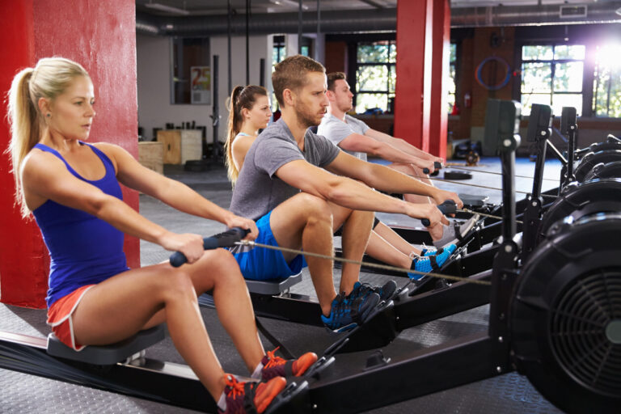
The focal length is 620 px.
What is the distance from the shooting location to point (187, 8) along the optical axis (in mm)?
12586

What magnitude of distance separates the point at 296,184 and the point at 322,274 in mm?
387

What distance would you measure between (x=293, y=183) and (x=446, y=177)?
6.81 meters

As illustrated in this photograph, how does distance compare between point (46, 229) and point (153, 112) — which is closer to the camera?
point (46, 229)

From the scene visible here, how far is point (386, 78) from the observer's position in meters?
15.0

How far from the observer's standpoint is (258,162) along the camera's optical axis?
2.25 m

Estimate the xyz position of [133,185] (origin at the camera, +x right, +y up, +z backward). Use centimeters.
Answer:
(-54, 7, -190)

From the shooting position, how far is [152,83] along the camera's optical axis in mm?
13492

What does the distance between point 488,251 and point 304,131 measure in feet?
3.32

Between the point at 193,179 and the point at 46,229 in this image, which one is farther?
the point at 193,179

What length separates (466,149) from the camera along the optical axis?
41.3 feet

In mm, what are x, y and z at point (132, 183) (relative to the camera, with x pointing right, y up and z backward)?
(-540, 72, -1892)

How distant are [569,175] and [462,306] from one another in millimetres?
1120

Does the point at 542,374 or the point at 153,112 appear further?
the point at 153,112

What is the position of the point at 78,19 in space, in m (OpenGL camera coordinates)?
(-1.12, 0.91, -3.01)

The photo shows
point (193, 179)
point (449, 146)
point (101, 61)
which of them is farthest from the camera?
point (449, 146)

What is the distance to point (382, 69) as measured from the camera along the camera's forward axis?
595 inches

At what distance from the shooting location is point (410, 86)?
7.34 m

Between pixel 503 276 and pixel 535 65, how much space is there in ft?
45.0

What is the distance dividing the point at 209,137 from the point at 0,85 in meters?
10.5

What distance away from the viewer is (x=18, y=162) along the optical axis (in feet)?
5.49

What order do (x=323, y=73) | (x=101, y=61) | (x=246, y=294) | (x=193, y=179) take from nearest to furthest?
1. (x=246, y=294)
2. (x=323, y=73)
3. (x=101, y=61)
4. (x=193, y=179)

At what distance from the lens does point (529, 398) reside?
210 cm
